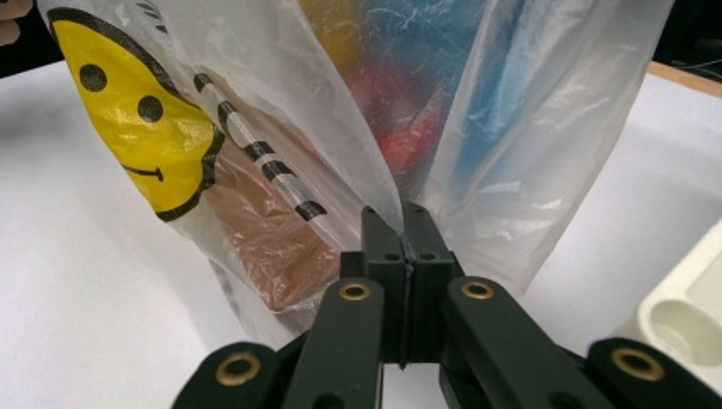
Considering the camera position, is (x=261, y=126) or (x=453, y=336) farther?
(x=261, y=126)

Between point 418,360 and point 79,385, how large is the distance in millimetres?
170

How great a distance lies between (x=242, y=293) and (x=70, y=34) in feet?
0.457

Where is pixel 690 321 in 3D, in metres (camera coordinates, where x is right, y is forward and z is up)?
(0.078, 0.087, -0.028)

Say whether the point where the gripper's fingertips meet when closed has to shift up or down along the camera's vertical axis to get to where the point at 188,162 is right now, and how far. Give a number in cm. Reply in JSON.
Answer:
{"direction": "up", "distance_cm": 2.6}

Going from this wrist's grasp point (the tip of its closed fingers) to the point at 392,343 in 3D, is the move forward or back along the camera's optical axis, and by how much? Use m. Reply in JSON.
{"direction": "back", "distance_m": 0.031}

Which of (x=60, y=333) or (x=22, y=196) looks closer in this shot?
(x=60, y=333)

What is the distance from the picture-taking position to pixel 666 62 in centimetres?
134.9

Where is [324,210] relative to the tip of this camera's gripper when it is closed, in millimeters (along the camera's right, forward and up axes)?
(-21, 17, 5)

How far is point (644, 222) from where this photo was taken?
0.200 metres

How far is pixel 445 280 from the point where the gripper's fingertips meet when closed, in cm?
3.5

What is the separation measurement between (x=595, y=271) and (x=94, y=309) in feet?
0.842

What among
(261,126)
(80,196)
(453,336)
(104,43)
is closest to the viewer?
(453,336)

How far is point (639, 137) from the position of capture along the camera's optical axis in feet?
0.805

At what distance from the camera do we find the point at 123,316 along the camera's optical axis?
7.41 inches

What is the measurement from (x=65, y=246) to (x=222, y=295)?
111mm

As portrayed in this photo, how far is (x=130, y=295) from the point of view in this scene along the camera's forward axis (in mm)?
196

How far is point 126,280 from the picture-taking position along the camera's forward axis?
202mm

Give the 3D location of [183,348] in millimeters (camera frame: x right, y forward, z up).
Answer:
(-85, 175, -69)

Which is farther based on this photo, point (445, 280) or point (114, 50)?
point (114, 50)

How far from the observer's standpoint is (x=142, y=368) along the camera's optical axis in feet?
0.559

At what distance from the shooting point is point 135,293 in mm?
196

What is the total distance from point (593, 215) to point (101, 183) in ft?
1.030

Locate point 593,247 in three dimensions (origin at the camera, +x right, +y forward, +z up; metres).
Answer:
(0.122, 0.192, -0.023)

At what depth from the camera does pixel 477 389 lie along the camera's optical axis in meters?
0.068

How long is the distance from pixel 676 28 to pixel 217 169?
1.702 metres

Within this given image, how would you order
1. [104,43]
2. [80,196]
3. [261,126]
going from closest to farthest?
[261,126], [104,43], [80,196]
